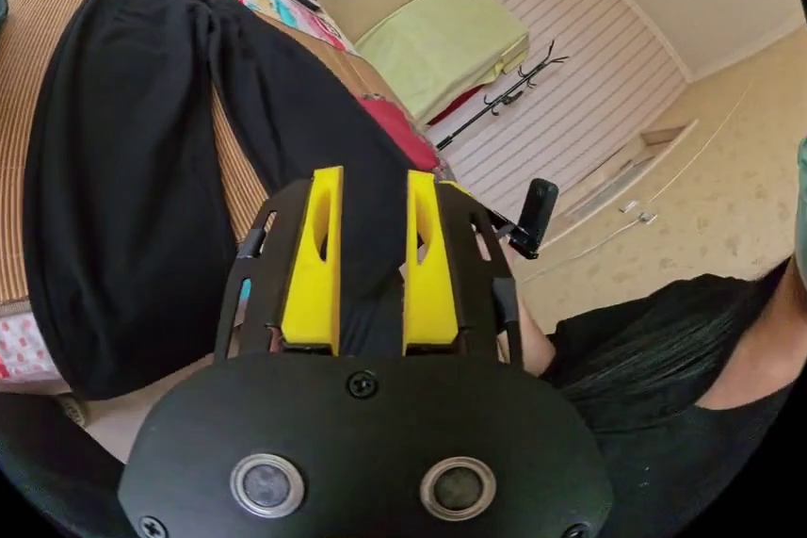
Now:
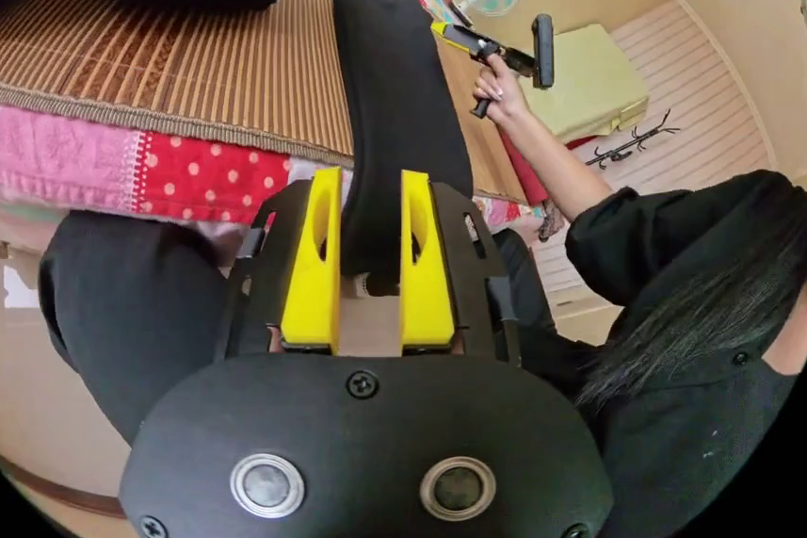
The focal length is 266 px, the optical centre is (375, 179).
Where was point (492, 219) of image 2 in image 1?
hidden
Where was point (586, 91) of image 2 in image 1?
[461, 45]
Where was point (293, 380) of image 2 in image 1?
on the gripper
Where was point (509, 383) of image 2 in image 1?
on the gripper
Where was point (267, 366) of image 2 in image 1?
on the gripper
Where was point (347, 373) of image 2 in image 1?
on the gripper
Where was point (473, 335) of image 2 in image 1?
on the gripper
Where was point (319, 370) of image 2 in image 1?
on the gripper
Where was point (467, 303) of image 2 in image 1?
on the gripper
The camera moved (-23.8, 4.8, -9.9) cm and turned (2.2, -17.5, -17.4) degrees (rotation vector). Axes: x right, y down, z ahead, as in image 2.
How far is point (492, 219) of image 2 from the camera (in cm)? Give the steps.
Same point in image 1: hidden, so can't triangulate
Depth by eye ≈ 59.4 cm
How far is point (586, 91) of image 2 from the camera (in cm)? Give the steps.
Same point in image 1: (461, 45)
Lens distortion: too large to triangulate
Depth by eye ≈ 184.9 cm
